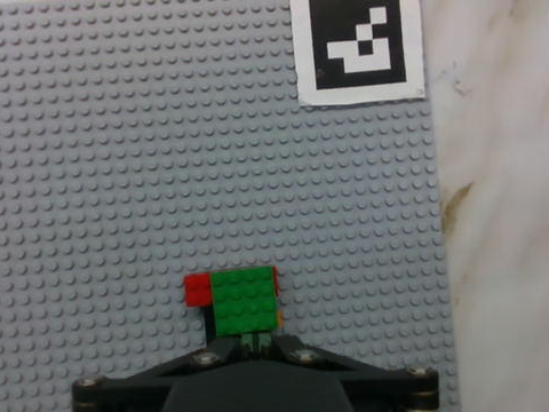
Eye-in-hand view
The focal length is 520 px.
> The spot at pixel (x=213, y=264): more than 40 centimeters from the lens or not? Return JSON.
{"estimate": false}
> What's the depth of the spot at pixel (x=249, y=301) in this frame? In cm, please. Return JSON.
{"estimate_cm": 26.2}
> I want to know how far the spot at pixel (x=458, y=270) is from the camera. In cm, please. Return JSON.
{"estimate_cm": 29.2}
